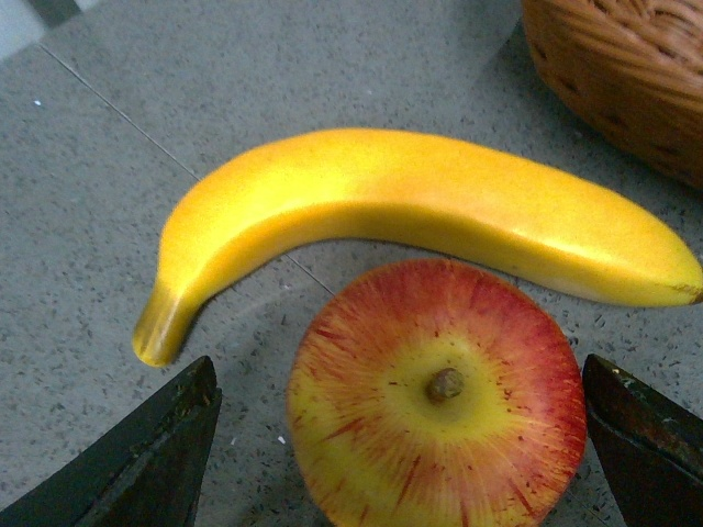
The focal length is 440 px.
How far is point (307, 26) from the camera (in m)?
0.251
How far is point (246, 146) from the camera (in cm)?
21.1
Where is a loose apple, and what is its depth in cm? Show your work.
Location: (439, 396)
Opposite edges: (287, 393), (582, 393)
Size in the image = 582 − 287 = 295 px
Real size ≈ 6.3 cm
Depth = focal length × real size ÷ size in the image = 440 × 6.3 ÷ 295 = 9.4 cm
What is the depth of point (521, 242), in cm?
14.2
